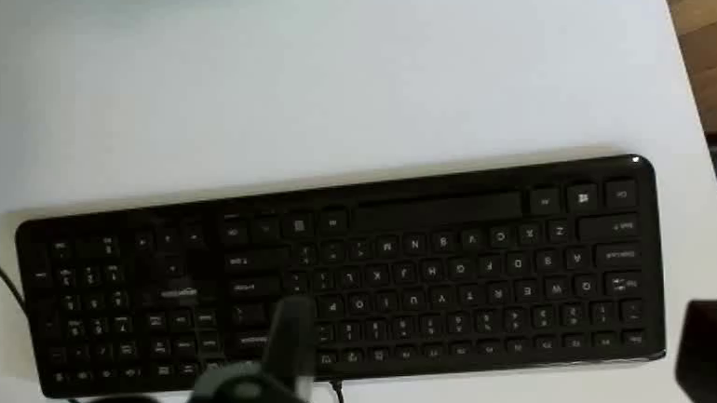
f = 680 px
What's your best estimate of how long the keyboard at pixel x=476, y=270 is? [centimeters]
Approximately 45.0cm.

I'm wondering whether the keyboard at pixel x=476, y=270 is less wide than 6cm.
no

